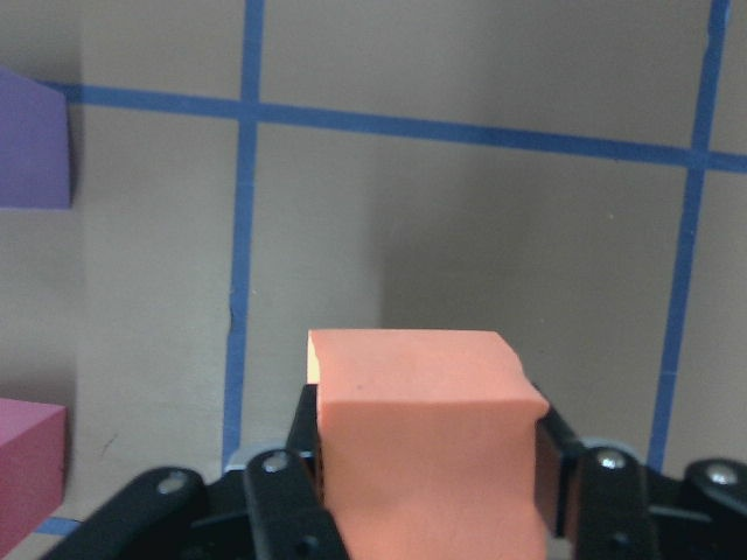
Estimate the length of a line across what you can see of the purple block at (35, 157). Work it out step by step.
Actual size ≈ 5.9 cm
Opposite edges: (35, 82), (35, 207)
Apparent size = 207 − 82 = 125 px
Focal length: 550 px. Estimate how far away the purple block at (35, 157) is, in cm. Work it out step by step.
Distance = focal length × actual size / apparent size = 550 × 5.9 / 125 = 26.0 cm
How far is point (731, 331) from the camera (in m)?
0.306
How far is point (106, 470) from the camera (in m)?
0.310
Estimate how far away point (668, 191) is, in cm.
29.5
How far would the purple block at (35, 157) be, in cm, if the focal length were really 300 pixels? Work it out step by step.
Distance = focal length × actual size / apparent size = 300 × 5.9 / 125 = 14.2 cm
